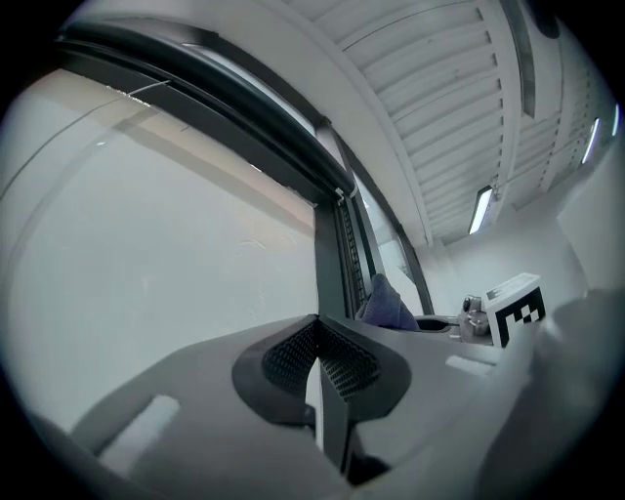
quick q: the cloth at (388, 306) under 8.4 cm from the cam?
No

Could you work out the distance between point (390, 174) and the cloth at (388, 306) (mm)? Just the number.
1415

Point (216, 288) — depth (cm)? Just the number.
13.9

